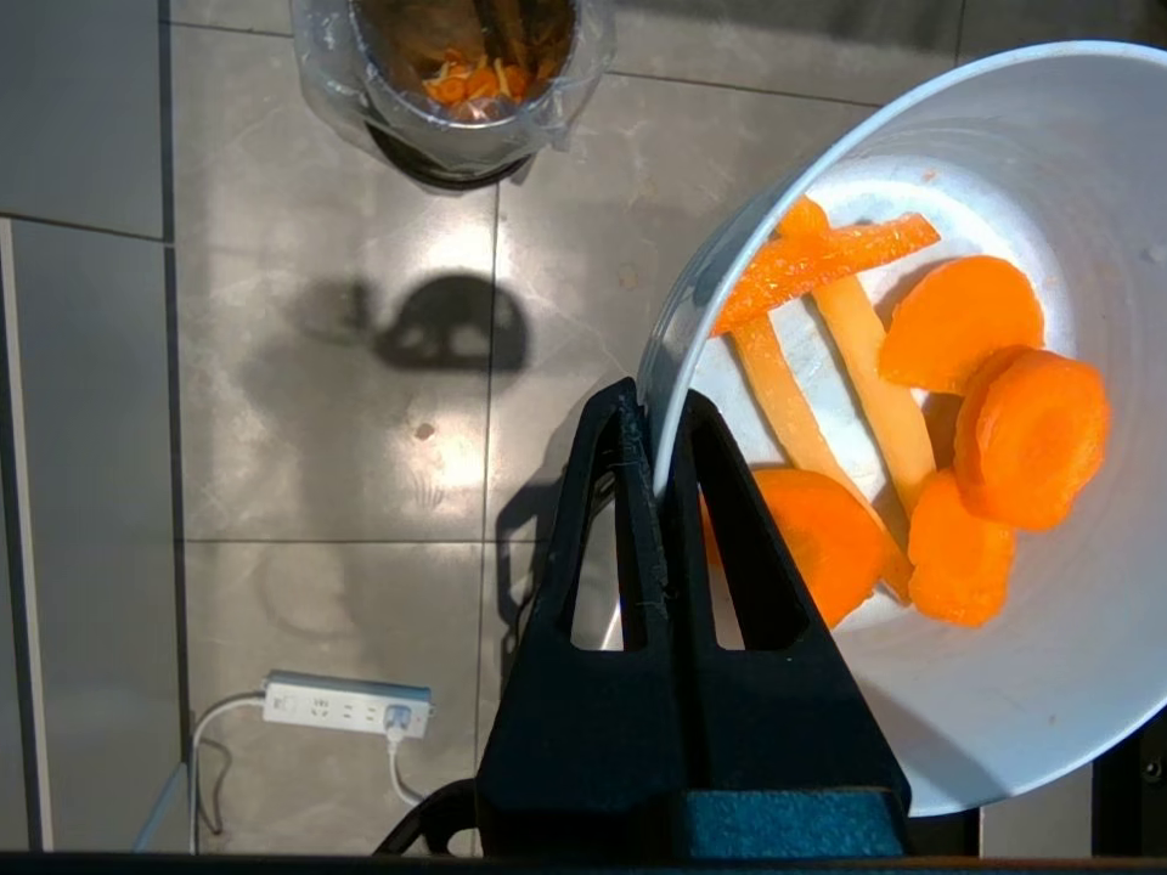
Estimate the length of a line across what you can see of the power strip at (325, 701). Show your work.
True span: about 21.0 cm
Endpoints: (265, 694), (431, 714)
Span in the image = sqrt((431 - 265)^2 + (714 - 694)^2) = 167 px
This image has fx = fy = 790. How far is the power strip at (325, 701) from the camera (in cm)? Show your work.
Depth = focal length * true span / span in the image = 790 * 21.0 / 167 = 99.3 cm
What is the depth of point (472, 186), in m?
0.944
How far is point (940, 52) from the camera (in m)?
1.026
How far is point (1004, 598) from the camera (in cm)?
14.7
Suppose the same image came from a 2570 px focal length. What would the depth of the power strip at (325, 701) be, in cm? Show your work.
Depth = focal length * true span / span in the image = 2570 * 21.0 / 167 = 323.2 cm
